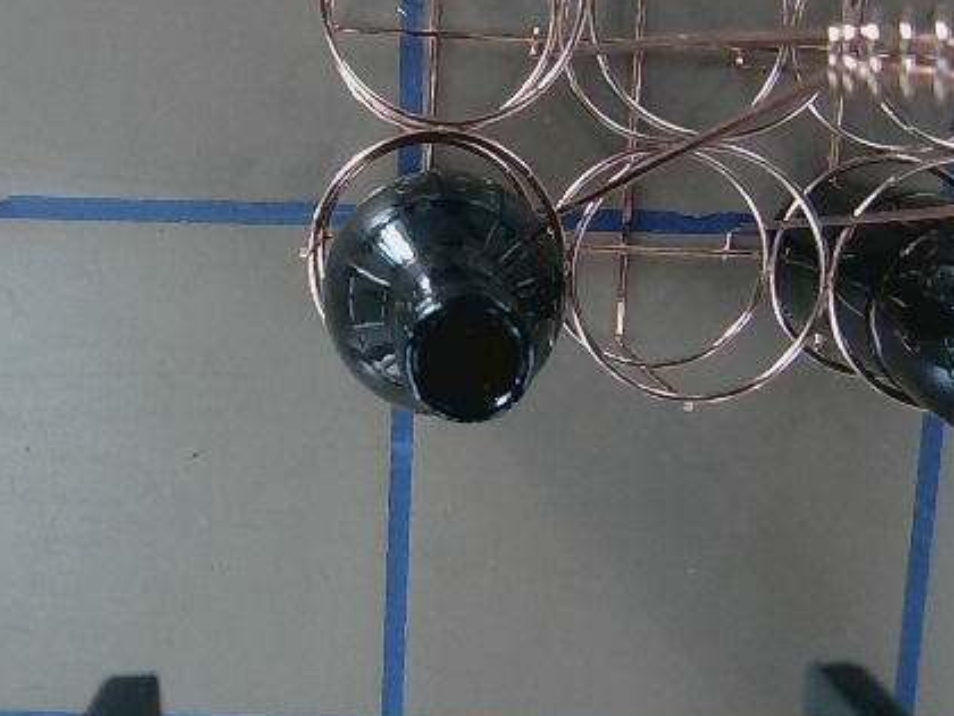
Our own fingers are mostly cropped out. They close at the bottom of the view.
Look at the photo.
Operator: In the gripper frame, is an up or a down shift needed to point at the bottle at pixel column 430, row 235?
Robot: up
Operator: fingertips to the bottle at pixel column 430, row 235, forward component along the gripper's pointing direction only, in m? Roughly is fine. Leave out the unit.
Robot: 0.14
